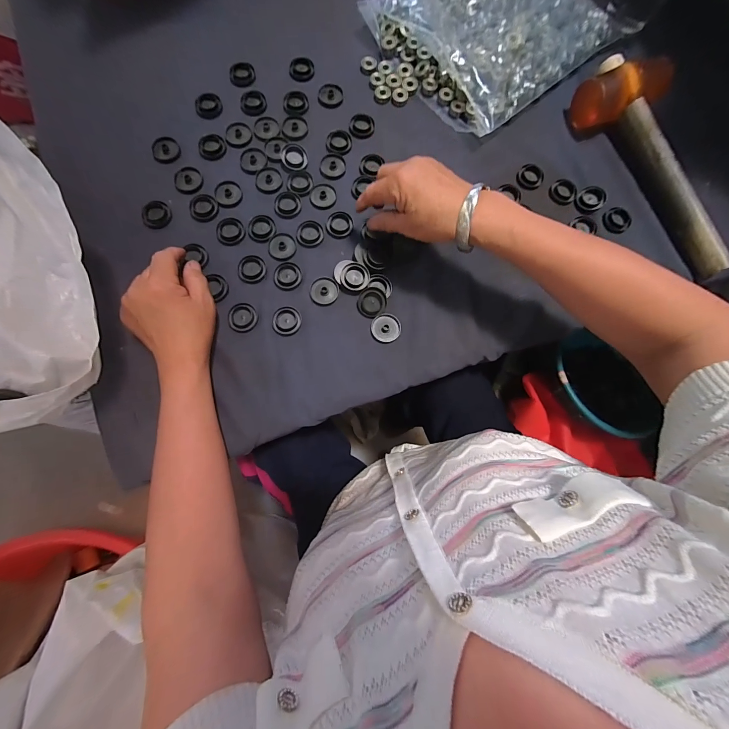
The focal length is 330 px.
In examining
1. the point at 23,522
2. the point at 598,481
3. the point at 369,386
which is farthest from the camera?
the point at 23,522

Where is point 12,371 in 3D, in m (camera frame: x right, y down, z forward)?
(-0.332, 0.007, 0.307)

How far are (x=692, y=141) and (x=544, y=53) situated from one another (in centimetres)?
45.6

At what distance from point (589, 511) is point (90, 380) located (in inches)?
16.60

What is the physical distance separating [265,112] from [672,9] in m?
0.795

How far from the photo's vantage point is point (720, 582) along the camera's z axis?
0.466ft

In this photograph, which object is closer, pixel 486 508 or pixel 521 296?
pixel 486 508

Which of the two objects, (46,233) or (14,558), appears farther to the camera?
(14,558)

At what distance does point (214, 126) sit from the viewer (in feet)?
1.379

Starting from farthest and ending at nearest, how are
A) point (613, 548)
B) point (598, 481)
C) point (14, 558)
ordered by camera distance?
point (14, 558)
point (598, 481)
point (613, 548)

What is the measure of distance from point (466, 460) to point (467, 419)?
161mm

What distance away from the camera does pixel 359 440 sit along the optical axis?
80.1 cm

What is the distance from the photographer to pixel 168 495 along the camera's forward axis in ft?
0.926

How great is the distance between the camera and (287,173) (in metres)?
0.411

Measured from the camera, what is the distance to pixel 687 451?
0.208m

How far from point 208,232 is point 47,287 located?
0.165m

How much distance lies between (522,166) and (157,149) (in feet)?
1.535

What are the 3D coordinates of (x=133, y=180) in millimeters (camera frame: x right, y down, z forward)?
(-286, -228, 403)

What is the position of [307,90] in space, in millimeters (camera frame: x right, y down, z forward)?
(-77, -369, 439)

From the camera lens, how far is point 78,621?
0.419 m

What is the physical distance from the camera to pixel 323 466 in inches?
17.17

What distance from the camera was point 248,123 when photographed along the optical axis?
422mm
